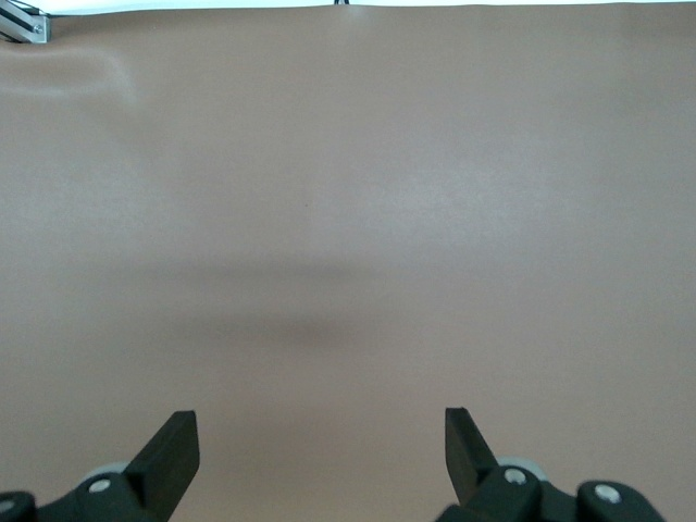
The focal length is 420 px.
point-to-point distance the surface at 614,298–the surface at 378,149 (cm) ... 40.0
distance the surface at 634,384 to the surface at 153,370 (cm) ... 72.3
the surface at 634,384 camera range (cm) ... 60.3
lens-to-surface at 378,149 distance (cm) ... 60.9
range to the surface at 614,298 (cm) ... 59.7
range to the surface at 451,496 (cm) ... 63.6
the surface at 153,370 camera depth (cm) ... 66.0
